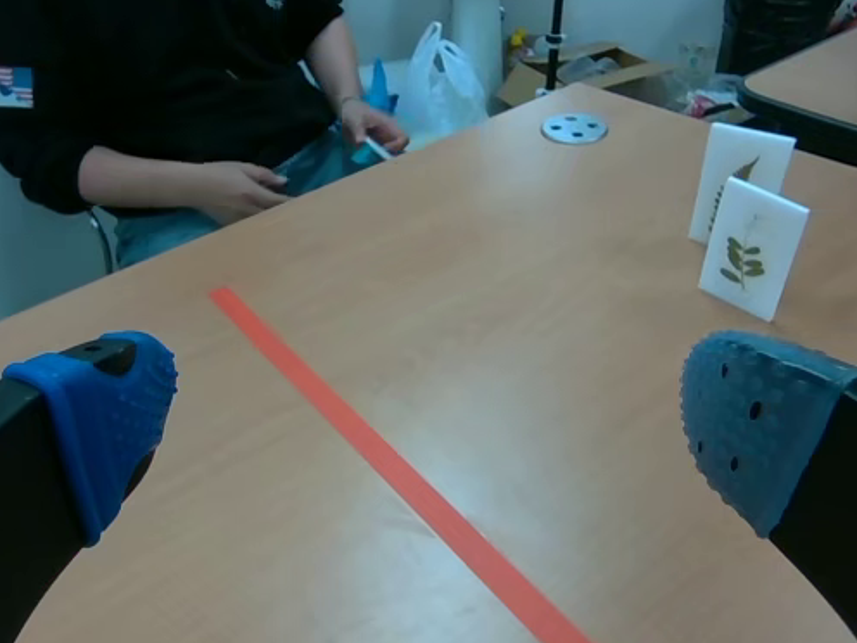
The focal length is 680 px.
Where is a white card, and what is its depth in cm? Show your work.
Pixel: (759, 225)
Edges: (712, 236), (792, 263)
Size in pixels = √((792 - 712)² + (263 - 236)²) = 84 px
Actual size ≈ 5.8 cm
Depth = focal length × actual size / size in pixels = 680 × 5.8 / 84 = 47.0 cm
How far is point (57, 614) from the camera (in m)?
0.376
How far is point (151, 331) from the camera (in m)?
0.565
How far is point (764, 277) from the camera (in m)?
0.500
